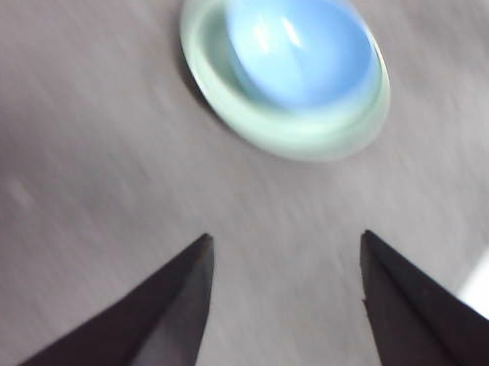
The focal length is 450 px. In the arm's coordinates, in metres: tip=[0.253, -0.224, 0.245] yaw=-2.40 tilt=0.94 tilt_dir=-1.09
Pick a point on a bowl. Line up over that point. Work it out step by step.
Bowl: at (297, 44)
Spot straight below the gripper: (181, 341)
Error right in the picture ≈ 0.079 m
Error up in the picture ≈ 0.274 m
Picture right, in the arm's axes = (cos(yaw), sin(yaw)) = (cos(-2.40), sin(-2.40)) = (-0.737, -0.675)
Picture up, in the arm's axes = (-sin(yaw), cos(yaw)) = (0.675, -0.737)
Move = error right × picture right + error up × picture up = 0.079 × (-0.737, -0.675) + 0.274 × (0.675, -0.737) = (0.127, -0.255) m
New position = tip + move = (0.253, -0.224) + (0.127, -0.255) = (0.380, -0.479) m
Length of the move = √(0.127² + (-0.255)²) = 0.285 m
Lined up already (within 0.02 m)? 0.285 ≥ 0.02, so no
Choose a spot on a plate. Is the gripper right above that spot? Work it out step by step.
Plate: at (345, 133)
Spot straight below the gripper: (181, 341)
Error right in the picture ≈ 0.134 m
Error up in the picture ≈ 0.189 m
Picture right, in the arm's axes = (cos(yaw), sin(yaw)) = (cos(-2.40), sin(-2.40)) = (-0.737, -0.675)
Picture up, in the arm's axes = (-sin(yaw), cos(yaw)) = (0.675, -0.737)
Move = error right × picture right + error up × picture up = 0.134 × (-0.737, -0.675) + 0.189 × (0.675, -0.737) = (0.029, -0.230) m
New position = tip + move = (0.253, -0.224) + (0.029, -0.230) = (0.282, -0.454) m
Length of the move = √(0.029² + (-0.230)²) = 0.232 m
Lined up (within 0.02 m)? 0.232 ≥ 0.02, so no
